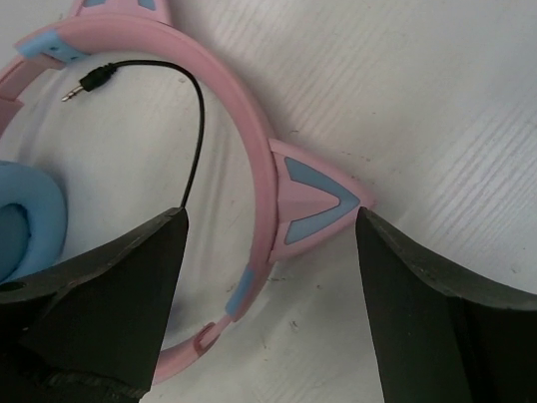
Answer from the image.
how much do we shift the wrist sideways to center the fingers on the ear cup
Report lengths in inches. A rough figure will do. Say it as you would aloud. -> Left: six inches
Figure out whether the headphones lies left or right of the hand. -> Right
